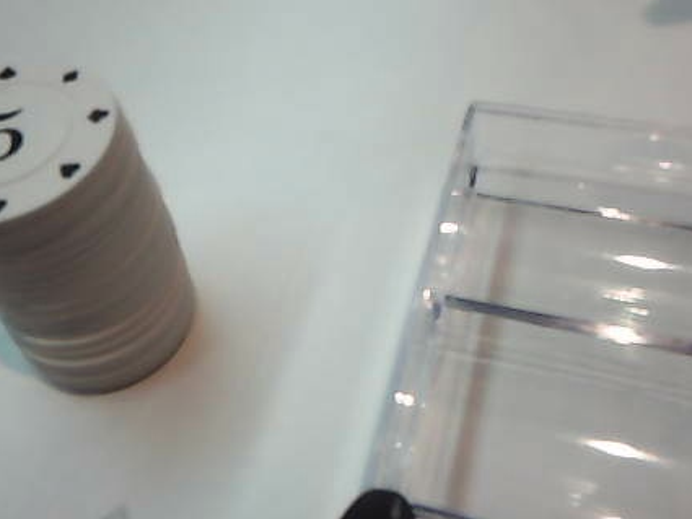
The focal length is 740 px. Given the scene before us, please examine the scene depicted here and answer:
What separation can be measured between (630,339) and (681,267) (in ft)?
0.069

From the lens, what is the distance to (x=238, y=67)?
0.206 metres

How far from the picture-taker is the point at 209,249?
171mm

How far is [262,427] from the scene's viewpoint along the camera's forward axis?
0.475ft

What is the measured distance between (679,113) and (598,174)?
28mm

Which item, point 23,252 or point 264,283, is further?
point 264,283

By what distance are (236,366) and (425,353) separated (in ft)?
0.128

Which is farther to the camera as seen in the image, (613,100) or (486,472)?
(613,100)

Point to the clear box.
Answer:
(601,357)

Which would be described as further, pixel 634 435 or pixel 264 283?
pixel 264 283

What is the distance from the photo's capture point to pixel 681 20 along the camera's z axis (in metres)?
0.199

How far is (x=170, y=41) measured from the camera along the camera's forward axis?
215 mm

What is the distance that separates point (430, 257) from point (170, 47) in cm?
10.5

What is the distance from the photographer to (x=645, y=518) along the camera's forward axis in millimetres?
129

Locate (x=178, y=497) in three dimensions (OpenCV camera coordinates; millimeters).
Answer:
(-32, 45, 138)

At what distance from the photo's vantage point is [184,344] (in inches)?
6.17

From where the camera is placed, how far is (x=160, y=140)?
0.631 feet

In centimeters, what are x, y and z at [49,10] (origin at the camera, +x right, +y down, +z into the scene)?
(-9.3, -7.8, 22.9)
